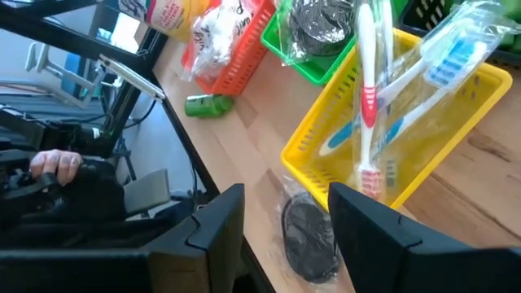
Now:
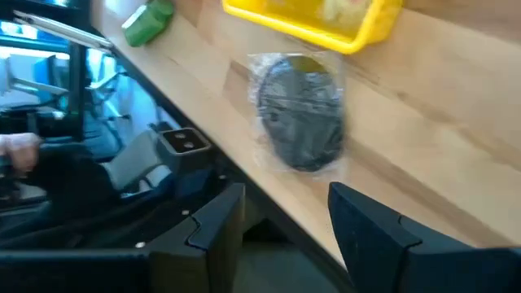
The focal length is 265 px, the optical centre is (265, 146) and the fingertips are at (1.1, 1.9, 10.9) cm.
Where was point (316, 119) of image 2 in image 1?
[322, 248]
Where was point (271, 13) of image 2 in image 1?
[312, 170]
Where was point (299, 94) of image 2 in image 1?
[315, 225]
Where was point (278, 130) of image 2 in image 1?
[291, 241]
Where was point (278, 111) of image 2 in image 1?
[296, 229]
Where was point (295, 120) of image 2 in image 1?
[308, 241]
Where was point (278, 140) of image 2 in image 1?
[290, 249]
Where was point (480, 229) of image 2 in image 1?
out of view
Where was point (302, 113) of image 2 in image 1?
[314, 239]
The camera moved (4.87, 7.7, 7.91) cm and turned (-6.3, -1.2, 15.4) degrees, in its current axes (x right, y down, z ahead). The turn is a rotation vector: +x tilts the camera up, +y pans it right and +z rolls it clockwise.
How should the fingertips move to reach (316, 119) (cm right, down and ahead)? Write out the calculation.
Match in image 1: (322, 248)
Lens distortion: small
Corrected for the turn = (322, 248) rotated by (6.3, 1.2, -15.4) degrees = (346, 198)
Shift in y = 198 - 119 = 79 px
Pixels from centre = 198 - 146 = 52 px
Depth = (focal length × move down - pixels from centre × move ahead) / shift = (265 × 7.7 - 52 × 7.91) / 79 = (2040.5 - 411.32) / 79 = 1629.18 / 79 = 20.6 cm
Right of the camera = (x - centre x) × depth / focal length = (316 - 265) × 20.6 / 265 = 4.0 cm
Down from the camera = (y - centre y) × depth / focal length = (119 - 146) × 20.6 / 265 = -2.1 cm
From the fingertips = (right, down, depth) - fingertips = (4.0, -2.1, 20.6) - (1.1, 1.9, 10.9) = (2.9, -4.0, 9.7) cm
Between the fingers? no
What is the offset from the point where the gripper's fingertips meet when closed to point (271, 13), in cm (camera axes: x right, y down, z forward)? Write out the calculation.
Match in image 1: (312, 170)
Lens distortion: small
Corrected for the turn = (312, 170) rotated by (6.3, 1.2, -15.4) degrees = (318, 127)
Shift in y = 127 - 13 = 114 px
Pixels from centre = 127 - 146 = -19 px
Depth = (focal length × move down - pixels from centre × move ahead) / shift = (265 × 7.7 - (-19) × 7.91) / 114 = (2040.5 - (-150.29)) / 114 = 2190.79 / 114 = 19.2 cm
Right of the camera ≈ 0.4 cm
Down from the camera ≈ -9.8 cm
From the fingertips = (right, down, depth) - fingertips = (0.4, -9.8, 19.2) - (1.1, 1.9, 10.9) = (-0.7, -11.7, 8.3) cm
Between the fingers? no
